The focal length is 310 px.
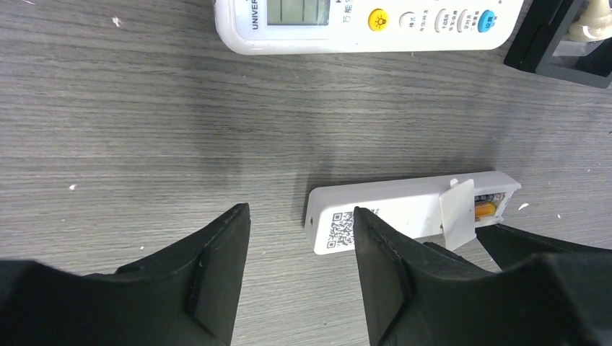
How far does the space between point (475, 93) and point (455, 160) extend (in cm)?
4.5

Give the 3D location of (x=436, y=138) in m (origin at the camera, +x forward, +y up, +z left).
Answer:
(0.191, 0.022, -0.080)

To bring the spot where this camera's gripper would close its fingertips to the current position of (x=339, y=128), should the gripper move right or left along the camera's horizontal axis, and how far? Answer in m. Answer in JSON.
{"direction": "right", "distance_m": 0.021}

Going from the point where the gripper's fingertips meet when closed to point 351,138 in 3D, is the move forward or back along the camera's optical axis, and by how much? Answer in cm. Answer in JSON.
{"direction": "forward", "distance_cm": 2.0}

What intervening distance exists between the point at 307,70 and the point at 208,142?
2.22 inches

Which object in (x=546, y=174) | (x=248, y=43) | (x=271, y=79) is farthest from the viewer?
(x=546, y=174)

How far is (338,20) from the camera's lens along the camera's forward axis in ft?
0.372

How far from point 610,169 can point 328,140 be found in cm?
28.9

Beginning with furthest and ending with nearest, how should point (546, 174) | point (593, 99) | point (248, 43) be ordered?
point (546, 174) > point (593, 99) > point (248, 43)

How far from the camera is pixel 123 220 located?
5.92 inches

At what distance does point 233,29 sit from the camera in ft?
0.342

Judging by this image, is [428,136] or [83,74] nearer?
[83,74]

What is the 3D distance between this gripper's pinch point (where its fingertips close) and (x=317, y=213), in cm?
1.9

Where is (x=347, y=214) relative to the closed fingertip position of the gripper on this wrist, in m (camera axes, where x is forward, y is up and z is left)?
(0.018, -0.003, -0.025)

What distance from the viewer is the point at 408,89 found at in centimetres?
16.5

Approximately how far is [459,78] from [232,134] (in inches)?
5.04

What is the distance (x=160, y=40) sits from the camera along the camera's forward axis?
11.7 centimetres

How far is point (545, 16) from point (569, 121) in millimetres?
106

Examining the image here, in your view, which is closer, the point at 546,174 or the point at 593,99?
the point at 593,99

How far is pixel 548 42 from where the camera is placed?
0.156 meters

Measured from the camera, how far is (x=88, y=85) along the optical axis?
0.384 ft

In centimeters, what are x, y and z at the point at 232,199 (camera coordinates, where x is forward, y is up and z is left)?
(16.5, -1.3, 3.9)

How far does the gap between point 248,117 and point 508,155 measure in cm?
19.0

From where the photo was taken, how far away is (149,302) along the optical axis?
5.4 cm

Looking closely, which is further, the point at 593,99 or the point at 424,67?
the point at 593,99

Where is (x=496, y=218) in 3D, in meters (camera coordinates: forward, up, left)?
(0.219, -0.031, -0.135)

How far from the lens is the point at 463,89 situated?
17.8 centimetres
